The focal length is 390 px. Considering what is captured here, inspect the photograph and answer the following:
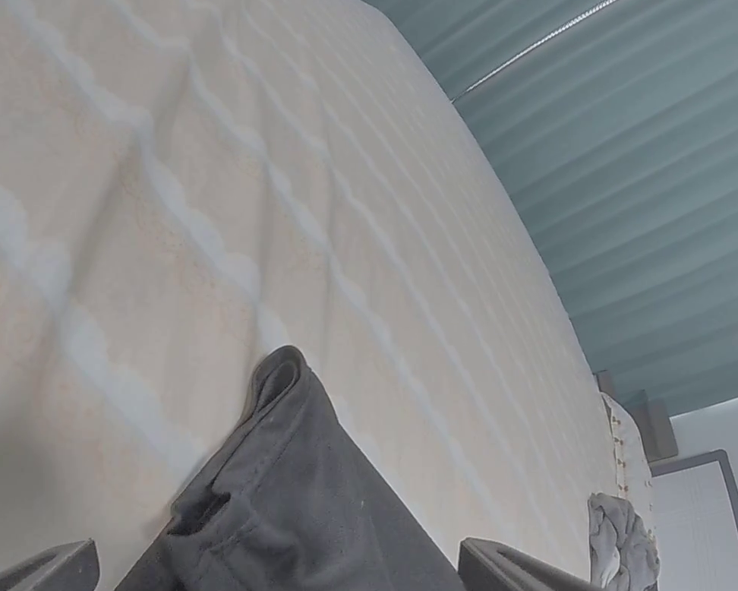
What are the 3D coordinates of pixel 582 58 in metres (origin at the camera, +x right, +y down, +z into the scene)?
(0.764, -0.822, 1.236)

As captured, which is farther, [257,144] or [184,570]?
[257,144]

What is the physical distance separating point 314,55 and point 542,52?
1252 mm

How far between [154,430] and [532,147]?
5.261 feet

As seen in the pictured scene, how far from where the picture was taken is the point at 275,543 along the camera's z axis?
0.381 ft

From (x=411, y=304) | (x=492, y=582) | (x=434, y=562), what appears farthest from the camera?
(x=411, y=304)

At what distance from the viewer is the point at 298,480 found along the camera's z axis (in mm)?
137

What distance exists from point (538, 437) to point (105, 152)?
530 mm

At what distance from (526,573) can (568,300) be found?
177.8cm

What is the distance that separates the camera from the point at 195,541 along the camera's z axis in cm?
9.6

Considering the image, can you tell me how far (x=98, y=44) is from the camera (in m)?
0.157

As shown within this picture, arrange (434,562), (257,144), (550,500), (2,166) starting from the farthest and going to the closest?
(550,500) > (257,144) > (434,562) > (2,166)

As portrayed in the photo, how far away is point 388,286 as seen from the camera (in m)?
0.289

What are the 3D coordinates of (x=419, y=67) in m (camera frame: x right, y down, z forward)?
(0.156, -0.615, 1.025)

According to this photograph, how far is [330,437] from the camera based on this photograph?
162 mm

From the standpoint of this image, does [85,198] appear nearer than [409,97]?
Yes

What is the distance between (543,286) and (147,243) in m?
1.039

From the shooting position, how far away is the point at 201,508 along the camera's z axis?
10.8cm

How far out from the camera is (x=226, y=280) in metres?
0.165

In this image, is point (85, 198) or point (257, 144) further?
point (257, 144)

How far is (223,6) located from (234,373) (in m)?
0.322

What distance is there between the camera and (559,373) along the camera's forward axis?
76.2 centimetres

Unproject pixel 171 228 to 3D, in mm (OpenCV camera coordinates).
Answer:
(-82, -31, 153)
